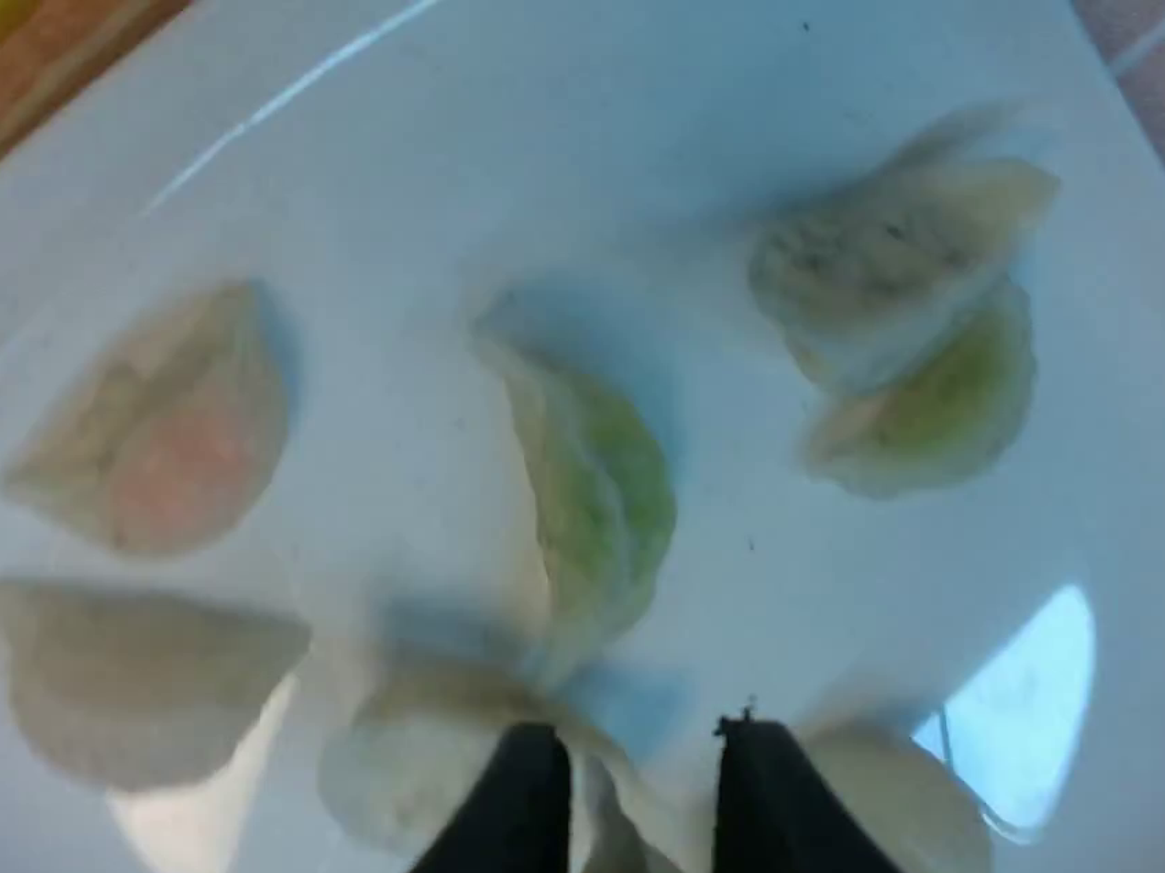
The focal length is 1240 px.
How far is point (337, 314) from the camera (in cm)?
19.1
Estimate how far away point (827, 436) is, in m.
0.21
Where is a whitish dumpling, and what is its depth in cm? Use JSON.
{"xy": [145, 469], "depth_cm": 18.6}
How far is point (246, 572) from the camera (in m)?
0.19
